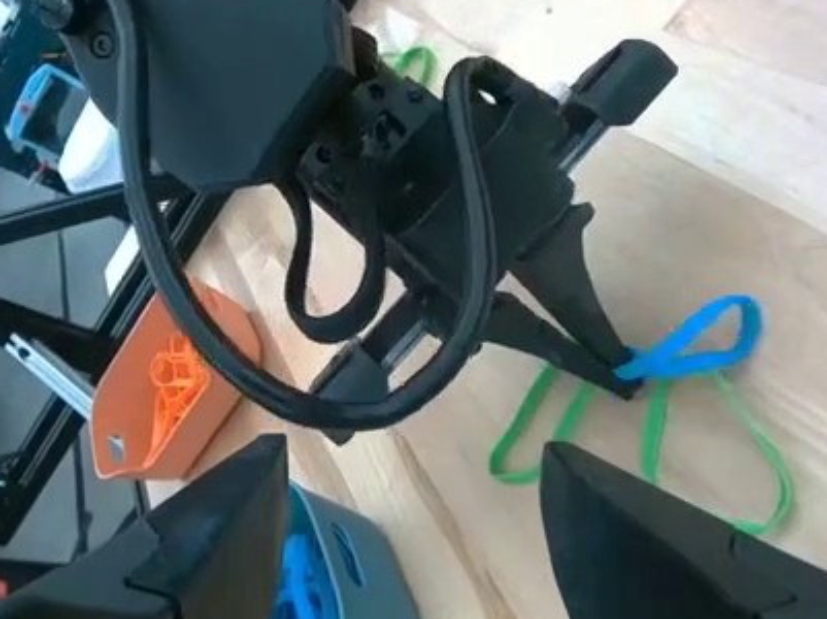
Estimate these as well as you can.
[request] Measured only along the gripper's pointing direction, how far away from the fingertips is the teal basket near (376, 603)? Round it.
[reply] 14 centimetres.
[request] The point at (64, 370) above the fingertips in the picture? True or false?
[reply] True.
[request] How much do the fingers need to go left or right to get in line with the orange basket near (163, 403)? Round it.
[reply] Left by 16 centimetres.
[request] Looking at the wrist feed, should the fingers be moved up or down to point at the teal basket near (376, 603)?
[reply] Down.
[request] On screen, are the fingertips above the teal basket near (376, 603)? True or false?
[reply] True.
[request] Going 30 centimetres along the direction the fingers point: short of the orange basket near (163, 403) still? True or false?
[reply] True.
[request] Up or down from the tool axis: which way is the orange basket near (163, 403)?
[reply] Down.
